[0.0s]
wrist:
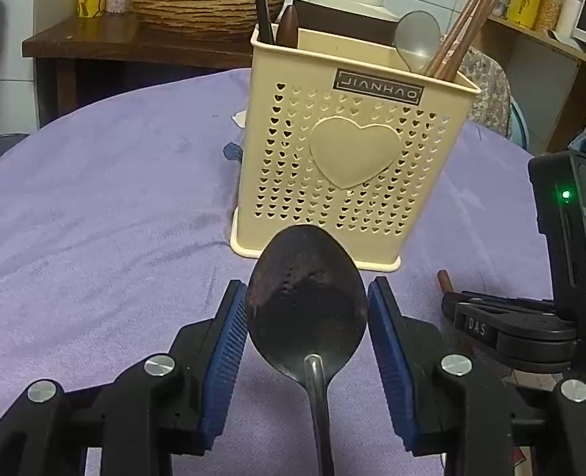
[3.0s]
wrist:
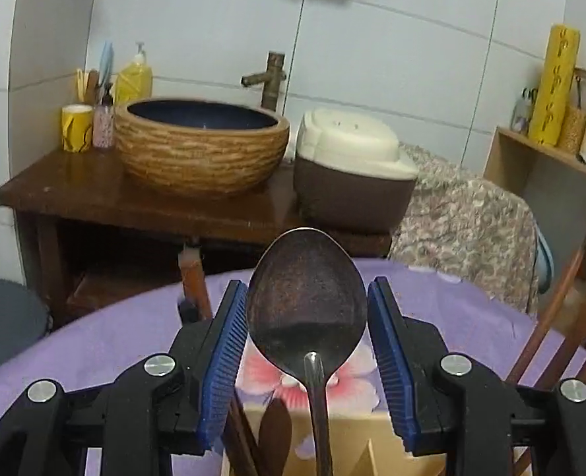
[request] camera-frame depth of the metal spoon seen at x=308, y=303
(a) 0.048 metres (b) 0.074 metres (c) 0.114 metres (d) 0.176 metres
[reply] (c) 0.114 metres
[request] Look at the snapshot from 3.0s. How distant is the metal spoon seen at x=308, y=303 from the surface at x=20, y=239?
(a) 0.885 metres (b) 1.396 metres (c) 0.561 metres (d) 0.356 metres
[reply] (a) 0.885 metres
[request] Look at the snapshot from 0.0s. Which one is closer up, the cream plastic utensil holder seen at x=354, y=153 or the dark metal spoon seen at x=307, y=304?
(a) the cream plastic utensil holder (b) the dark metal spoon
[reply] (b) the dark metal spoon
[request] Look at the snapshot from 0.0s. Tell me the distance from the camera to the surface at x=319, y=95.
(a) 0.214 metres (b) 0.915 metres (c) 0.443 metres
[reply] (a) 0.214 metres
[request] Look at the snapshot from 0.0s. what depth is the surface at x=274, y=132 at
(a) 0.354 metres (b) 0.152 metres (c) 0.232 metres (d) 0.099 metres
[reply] (c) 0.232 metres
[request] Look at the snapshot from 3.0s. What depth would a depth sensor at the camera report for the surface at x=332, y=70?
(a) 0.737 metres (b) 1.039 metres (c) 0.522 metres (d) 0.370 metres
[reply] (b) 1.039 metres
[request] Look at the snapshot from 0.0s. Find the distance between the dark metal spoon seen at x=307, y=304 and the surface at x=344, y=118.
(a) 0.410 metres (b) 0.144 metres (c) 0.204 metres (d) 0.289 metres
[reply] (b) 0.144 metres
